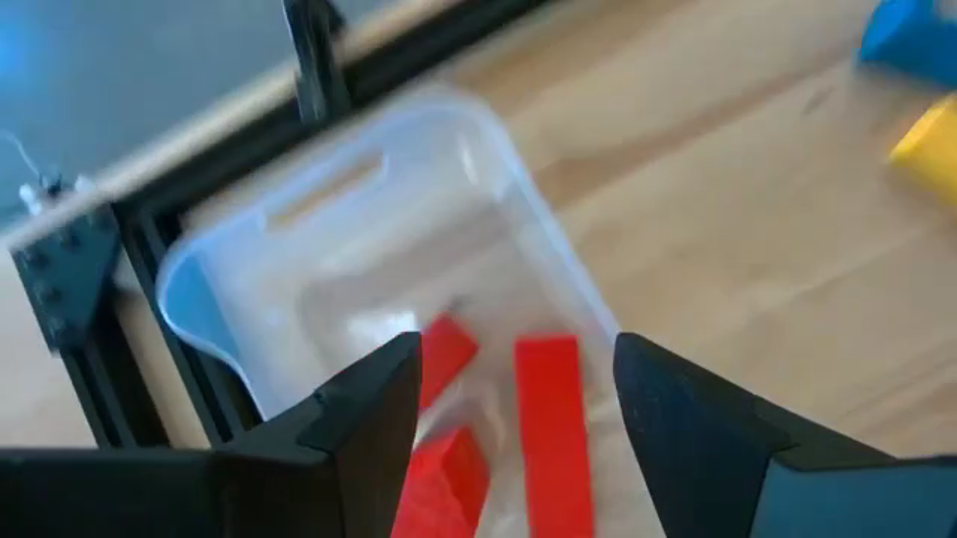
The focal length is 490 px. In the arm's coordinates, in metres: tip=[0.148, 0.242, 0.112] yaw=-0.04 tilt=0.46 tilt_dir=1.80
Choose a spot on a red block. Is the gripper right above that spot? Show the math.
Red block: at (546, 353)
Going straight down, the gripper lands at: (537, 337)
Offset right in the picture ≈ 0.004 m
Offset up in the picture ≈ -0.007 m
Picture right, in the arm's axes = (cos(yaw), sin(yaw)) = (cos(-0.04), sin(-0.04)) = (0.999, -0.040)
Picture up, in the arm's axes = (-sin(yaw), cos(yaw)) = (0.040, 0.999)
Move = offset right · picture right + offset up · picture up = 0.004 · (0.999, -0.040) + (-0.007) · (0.040, 0.999) = (0.004, -0.007) m
Target = tip + move = (0.148, 0.242) + (0.004, -0.007) = (0.152, 0.235) m
Distance to move = √(0.004² + (-0.007)²) = 0.008 m
Lined up (within 0.02 m)? 0.008 < 0.02, so yes
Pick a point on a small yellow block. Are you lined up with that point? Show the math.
Small yellow block: at (924, 151)
Going straight down, the gripper lands at: (537, 337)
Offset right in the picture ≈ 0.172 m
Offset up in the picture ≈ 0.081 m
Picture right, in the arm's axes = (cos(yaw), sin(yaw)) = (cos(-0.04), sin(-0.04)) = (0.999, -0.040)
Picture up, in the arm's axes = (-sin(yaw), cos(yaw)) = (0.040, 0.999)
Move = offset right · picture right + offset up · picture up = 0.172 · (0.999, -0.040) + 0.081 · (0.040, 0.999) = (0.175, 0.074) m
Target = tip + move = (0.148, 0.242) + (0.175, 0.074) = (0.323, 0.316) m
Distance to move = √(0.175² + 0.074²) = 0.190 m
Lined up (within 0.02 m)? 0.190 ≥ 0.02, so no
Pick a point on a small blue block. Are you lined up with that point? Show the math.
Small blue block: at (908, 44)
Going straight down, the gripper lands at: (537, 337)
Offset right in the picture ≈ 0.166 m
Offset up in the picture ≈ 0.129 m
Picture right, in the arm's axes = (cos(yaw), sin(yaw)) = (cos(-0.04), sin(-0.04)) = (0.999, -0.040)
Picture up, in the arm's axes = (-sin(yaw), cos(yaw)) = (0.040, 0.999)
Move = offset right · picture right + offset up · picture up = 0.166 · (0.999, -0.040) + 0.129 · (0.040, 0.999) = (0.171, 0.122) m
Target = tip + move = (0.148, 0.242) + (0.171, 0.122) = (0.319, 0.364) m
Distance to move = √(0.171² + 0.122²) = 0.210 m
Lined up (within 0.02 m)? 0.210 ≥ 0.02, so no
